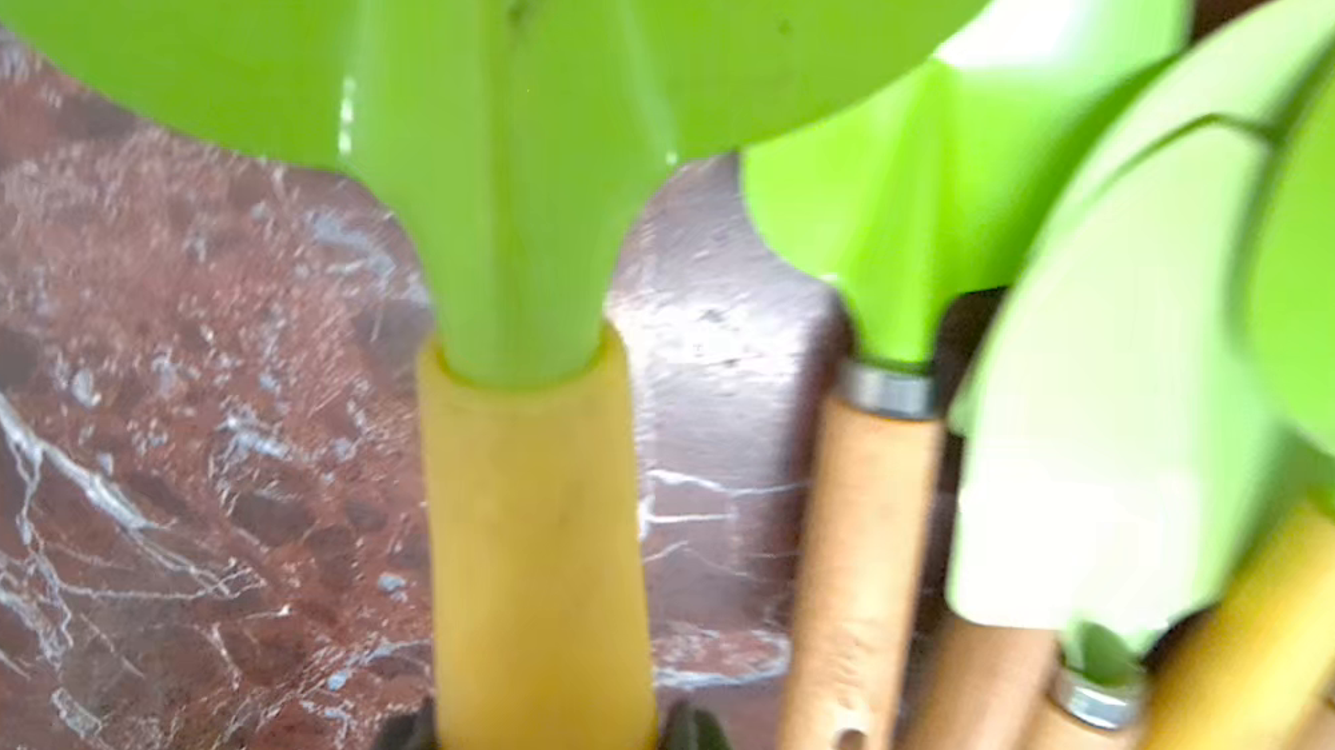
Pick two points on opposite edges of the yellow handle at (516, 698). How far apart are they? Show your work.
Actual size ≈ 1.8 cm
Edge pixels: (436, 703), (651, 691)
Size in pixels = sqrt((651 - 436)^2 + (703 - 691)^2) = 215 px
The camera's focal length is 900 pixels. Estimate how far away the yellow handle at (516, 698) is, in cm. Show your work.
Depth = focal length * actual size / size in pixels = 900 * 1.8 / 215 = 7.5 cm
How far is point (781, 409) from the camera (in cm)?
19.7
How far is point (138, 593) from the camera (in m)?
0.227
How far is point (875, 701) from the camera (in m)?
0.183
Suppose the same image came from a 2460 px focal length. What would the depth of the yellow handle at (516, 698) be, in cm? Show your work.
Depth = focal length * actual size / size in pixels = 2460 * 1.8 / 215 = 20.6 cm
